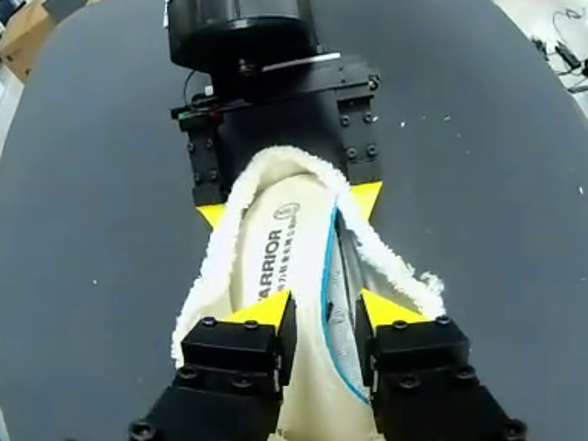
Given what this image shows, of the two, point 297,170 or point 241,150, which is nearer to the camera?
point 297,170

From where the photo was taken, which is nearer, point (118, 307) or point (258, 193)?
point (258, 193)

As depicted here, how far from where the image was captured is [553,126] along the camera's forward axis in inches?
8.26

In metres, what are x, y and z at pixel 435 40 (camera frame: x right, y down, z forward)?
(0.135, -0.172, 0.255)

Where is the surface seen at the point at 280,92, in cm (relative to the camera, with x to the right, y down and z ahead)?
(-0.8, -7.1, 17.2)

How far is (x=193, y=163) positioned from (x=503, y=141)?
234 millimetres

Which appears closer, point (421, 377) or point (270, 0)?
point (421, 377)

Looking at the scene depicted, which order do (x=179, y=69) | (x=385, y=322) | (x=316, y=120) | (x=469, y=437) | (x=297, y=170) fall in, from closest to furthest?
(x=469, y=437)
(x=385, y=322)
(x=297, y=170)
(x=316, y=120)
(x=179, y=69)

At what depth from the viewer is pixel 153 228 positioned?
0.24 m

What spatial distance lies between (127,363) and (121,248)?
0.09 m

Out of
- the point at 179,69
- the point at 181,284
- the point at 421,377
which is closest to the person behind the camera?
the point at 421,377

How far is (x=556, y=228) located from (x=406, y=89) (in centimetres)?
16.9

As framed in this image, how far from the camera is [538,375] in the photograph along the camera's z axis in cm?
15.9

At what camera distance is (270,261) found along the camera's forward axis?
0.481 ft

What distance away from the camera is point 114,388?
202 millimetres

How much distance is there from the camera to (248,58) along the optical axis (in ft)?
0.47

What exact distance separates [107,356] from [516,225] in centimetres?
32.4

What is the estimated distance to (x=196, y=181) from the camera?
20.5 cm

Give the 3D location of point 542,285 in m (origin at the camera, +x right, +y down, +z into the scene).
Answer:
(0.173, 0.054, 0.177)

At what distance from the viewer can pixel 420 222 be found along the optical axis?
8.17 inches

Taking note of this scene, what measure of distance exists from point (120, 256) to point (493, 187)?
0.960 ft

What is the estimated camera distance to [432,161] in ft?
0.72

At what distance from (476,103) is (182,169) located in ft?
0.82
